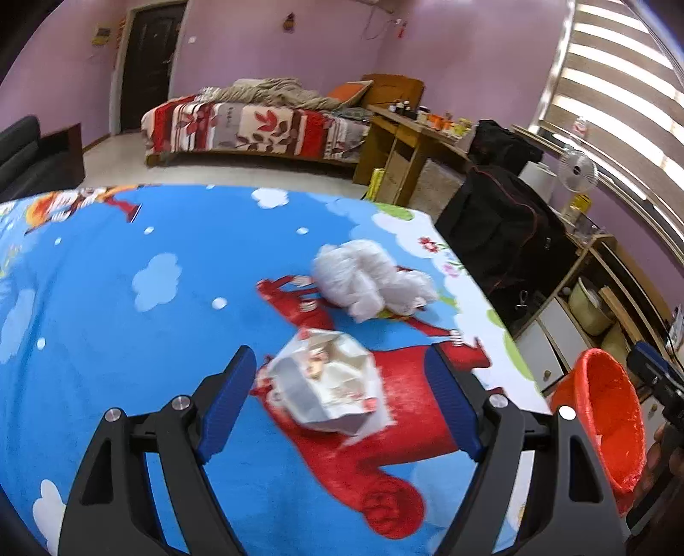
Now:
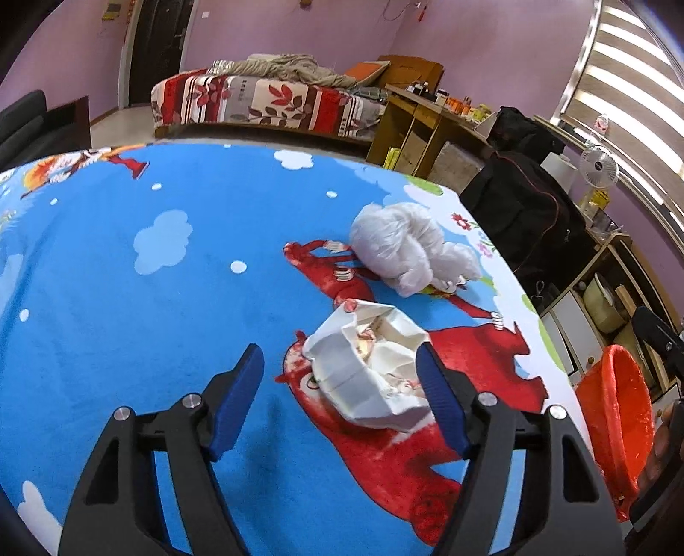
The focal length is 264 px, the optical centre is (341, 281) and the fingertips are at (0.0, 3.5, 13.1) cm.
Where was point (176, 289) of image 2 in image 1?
[169, 323]
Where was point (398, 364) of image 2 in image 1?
[343, 380]
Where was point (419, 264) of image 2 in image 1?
[366, 295]
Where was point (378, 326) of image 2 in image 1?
[330, 349]
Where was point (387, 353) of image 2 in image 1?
[333, 371]
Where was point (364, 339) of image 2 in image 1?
[316, 360]
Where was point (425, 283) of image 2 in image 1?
[376, 310]
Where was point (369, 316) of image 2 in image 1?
[321, 342]
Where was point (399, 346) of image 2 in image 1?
[345, 365]
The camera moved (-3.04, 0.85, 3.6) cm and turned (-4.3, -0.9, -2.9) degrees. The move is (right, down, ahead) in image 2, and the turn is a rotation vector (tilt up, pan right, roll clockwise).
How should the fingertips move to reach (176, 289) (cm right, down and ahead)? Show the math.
In image 1: (169, 323)
Lens distortion: too large to triangulate
Depth ≈ 15.9 cm
Right of the camera ≈ -11.5 cm
Down from the camera ≈ 0.6 cm
Offset = (right, down, depth) − fingertips = (-11.5, 0.6, 15.9) − (0.0, 3.5, 13.1) = (-11.5, -2.9, 2.8) cm
Is that point where the fingertips would close? no
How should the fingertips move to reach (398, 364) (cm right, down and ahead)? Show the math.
In image 1: (343, 380)
Lens distortion: small
With the camera's turn undone = (343, 380) rotated by (4.3, 0.9, 2.9) degrees = (343, 358)
Shift in x = 343 − 398 = -55 px
Pixels from centre = 343 − 341 = 2 px
Depth = (focal length × move right − pixels from centre × move ahead) / shift = (264 × (-3.04) − 2 × 3.6) / (-55) = (-802.56 − 7.2) / (-55) = -809.76 / (-55) = 14.7 cm
Right of the camera ≈ 3.4 cm
Down from the camera ≈ 4.9 cm
Offset = (right, down, depth) − fingertips = (3.4, 4.9, 14.7) − (0.0, 3.5, 13.1) = (3.4, 1.4, 1.6) cm
Is that point where the fingertips would close? maybe
